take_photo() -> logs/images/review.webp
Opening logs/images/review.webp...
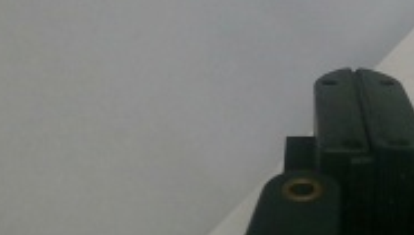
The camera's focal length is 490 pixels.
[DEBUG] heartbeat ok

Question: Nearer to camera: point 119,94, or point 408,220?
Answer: point 408,220

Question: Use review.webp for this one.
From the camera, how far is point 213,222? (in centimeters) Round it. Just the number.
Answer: 16

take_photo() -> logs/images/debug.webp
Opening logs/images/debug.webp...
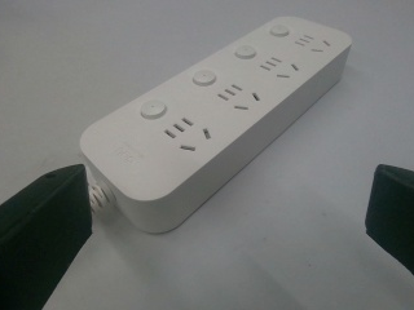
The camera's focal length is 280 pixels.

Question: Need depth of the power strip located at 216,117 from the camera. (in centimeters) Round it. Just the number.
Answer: 15

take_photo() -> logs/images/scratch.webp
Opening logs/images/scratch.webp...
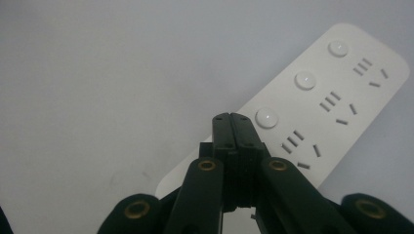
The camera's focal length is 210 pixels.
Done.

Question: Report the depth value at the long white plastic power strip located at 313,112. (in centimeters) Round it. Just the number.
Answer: 14

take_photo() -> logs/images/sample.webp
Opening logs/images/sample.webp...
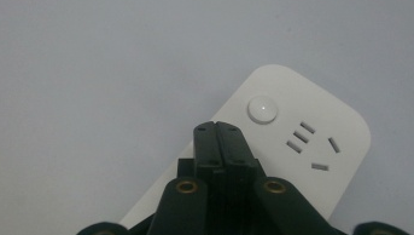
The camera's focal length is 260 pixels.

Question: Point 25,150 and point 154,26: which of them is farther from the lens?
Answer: point 154,26

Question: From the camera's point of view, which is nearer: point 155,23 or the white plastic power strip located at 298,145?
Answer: white plastic power strip located at 298,145

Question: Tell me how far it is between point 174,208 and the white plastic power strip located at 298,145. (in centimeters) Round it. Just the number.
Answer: 8

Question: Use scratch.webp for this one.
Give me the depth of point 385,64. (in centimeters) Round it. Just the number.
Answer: 16

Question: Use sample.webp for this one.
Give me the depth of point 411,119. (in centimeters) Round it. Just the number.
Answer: 17

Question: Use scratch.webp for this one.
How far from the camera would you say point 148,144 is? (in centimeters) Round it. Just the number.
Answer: 16

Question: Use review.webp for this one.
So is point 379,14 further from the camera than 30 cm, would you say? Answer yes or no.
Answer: no

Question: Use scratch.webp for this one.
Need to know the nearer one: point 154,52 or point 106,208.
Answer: point 106,208

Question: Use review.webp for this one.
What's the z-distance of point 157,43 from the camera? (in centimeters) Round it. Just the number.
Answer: 19

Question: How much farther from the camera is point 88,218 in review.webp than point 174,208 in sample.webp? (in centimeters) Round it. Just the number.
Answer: 11

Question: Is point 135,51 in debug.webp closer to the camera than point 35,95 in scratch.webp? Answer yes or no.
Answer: no

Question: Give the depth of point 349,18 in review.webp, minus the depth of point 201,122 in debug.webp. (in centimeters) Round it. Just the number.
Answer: 3

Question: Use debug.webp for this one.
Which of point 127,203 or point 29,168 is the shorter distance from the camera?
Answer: point 127,203

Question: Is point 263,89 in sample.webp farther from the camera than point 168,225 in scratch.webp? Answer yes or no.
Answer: yes

